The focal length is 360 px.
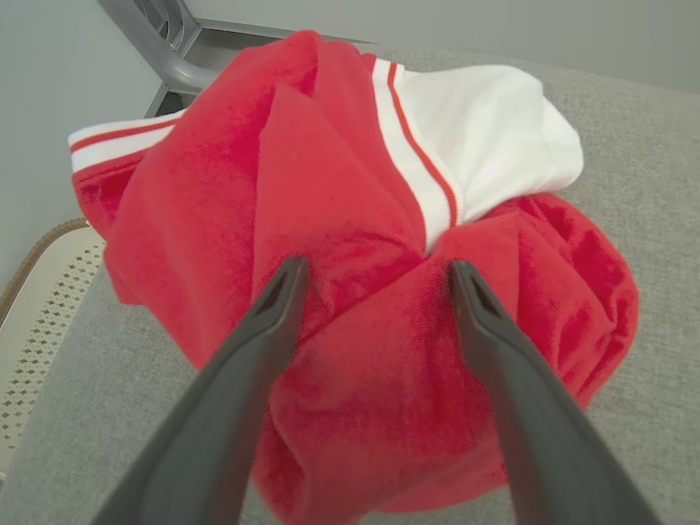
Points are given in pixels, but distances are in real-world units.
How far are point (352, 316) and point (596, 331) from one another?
0.252 feet

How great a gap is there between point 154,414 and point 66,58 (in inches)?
20.63

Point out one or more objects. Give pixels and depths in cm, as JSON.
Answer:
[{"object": "perforated basket", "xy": [39, 321], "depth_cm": 47.2}]

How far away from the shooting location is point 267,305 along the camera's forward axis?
0.09 meters

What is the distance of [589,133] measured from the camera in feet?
0.57

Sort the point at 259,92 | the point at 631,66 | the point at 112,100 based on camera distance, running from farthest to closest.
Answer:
the point at 112,100
the point at 631,66
the point at 259,92

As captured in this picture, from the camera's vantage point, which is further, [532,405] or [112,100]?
[112,100]

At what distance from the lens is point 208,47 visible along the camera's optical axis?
70.0 cm

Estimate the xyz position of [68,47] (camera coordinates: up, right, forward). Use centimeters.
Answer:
(27.8, -36.3, 44.6)

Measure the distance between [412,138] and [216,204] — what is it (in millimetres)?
74

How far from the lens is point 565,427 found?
6.0cm

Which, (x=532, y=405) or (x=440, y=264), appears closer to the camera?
(x=532, y=405)

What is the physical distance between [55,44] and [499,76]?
55.3 centimetres

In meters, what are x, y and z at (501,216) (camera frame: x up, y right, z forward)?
(0.016, 0.051, 0.116)

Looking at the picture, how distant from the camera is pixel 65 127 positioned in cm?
47.2

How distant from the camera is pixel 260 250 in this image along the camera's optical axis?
113 mm

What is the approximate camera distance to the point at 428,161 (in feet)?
0.41

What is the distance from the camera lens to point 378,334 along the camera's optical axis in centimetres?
10.3
